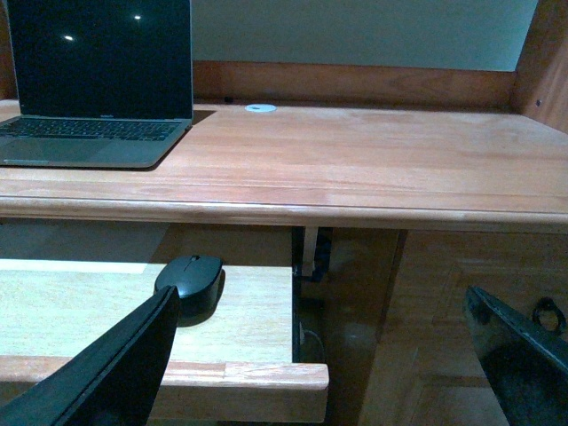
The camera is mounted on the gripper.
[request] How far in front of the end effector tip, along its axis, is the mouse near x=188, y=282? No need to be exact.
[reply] roughly 0.17m
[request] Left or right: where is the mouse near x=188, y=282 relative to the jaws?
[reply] left
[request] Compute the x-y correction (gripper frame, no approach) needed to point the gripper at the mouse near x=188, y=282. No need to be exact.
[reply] left 0.10m; down 0.14m
